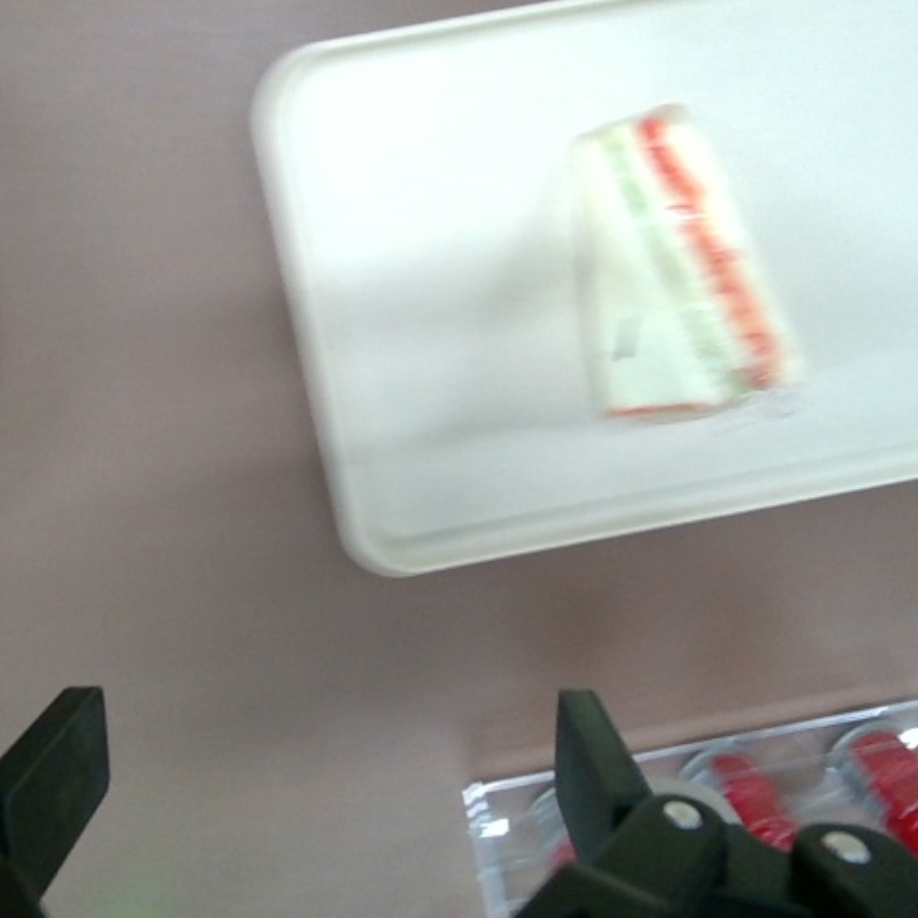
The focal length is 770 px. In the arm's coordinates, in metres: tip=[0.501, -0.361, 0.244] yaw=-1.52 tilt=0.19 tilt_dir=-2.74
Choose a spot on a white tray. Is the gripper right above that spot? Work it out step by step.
White tray: at (851, 93)
Spot straight below the gripper: (334, 394)
Error right in the picture ≈ 0.246 m
Error up in the picture ≈ 0.140 m
Picture right, in the arm's axes = (cos(yaw), sin(yaw)) = (cos(-1.52), sin(-1.52)) = (0.051, -0.999)
Picture up, in the arm's axes = (-sin(yaw), cos(yaw)) = (0.999, 0.051)
Move = error right × picture right + error up × picture up = 0.246 × (0.051, -0.999) + 0.140 × (0.999, 0.051) = (0.152, -0.239) m
Goal = tip + move = (0.501, -0.361) + (0.152, -0.239) = (0.653, -0.600) m
Length of the move = √(0.152² + (-0.239)²) = 0.283 m
Lined up (within 0.02 m)? 0.283 ≥ 0.02, so no
